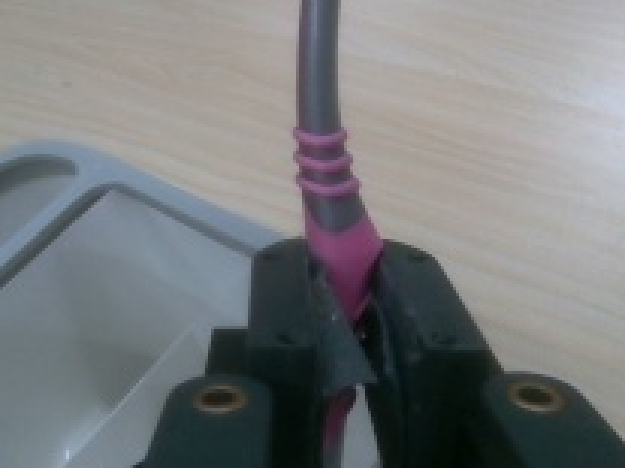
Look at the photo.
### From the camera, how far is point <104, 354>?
about 20.8 centimetres

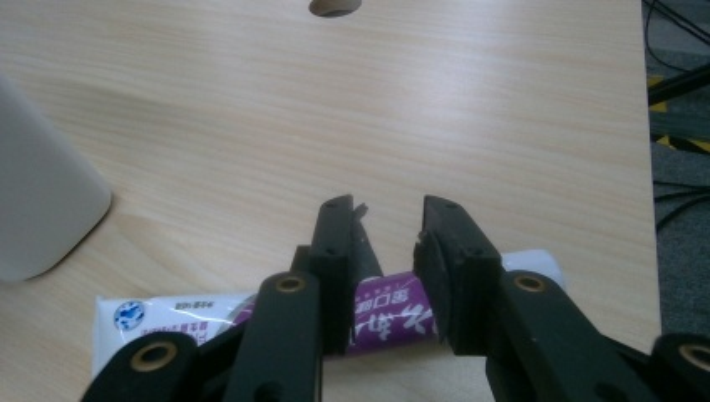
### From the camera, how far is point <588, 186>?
about 19.2 centimetres

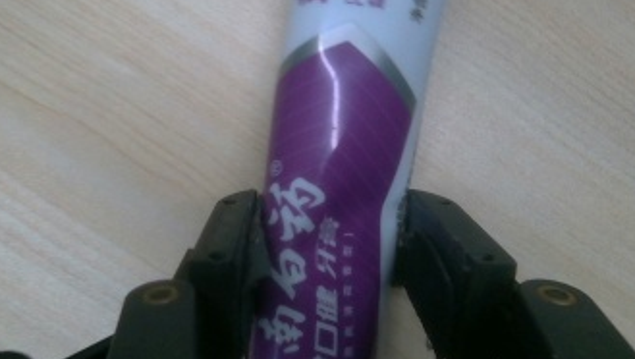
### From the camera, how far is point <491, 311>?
about 7.0 centimetres

